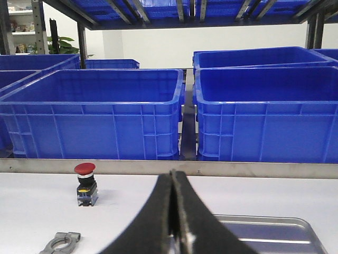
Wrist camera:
What does the arm have to do, in the gripper's frame, to bring its fingertips to the clamp at (61, 242) in centimeters? Round it. Reply in plain English.
Answer: To bring the fingertips to the clamp at (61, 242), the gripper must move 17 cm left, 25 cm down and 21 cm forward.
Sideways move to line up with the button at (86, 183), please. Report lengths in centimeters. Round it. Reply in plain English.
Answer: The side-to-side move that centers the gripper on the button at (86, 183) is 16 cm left.
Along the gripper's forward direction, how far do the fingertips have left to the button at (86, 183) in centimeters? Round it. Reply in plain English.
Answer: Projected onto the approach axis, the distance from the fingertips to the button at (86, 183) comes to 32 cm.
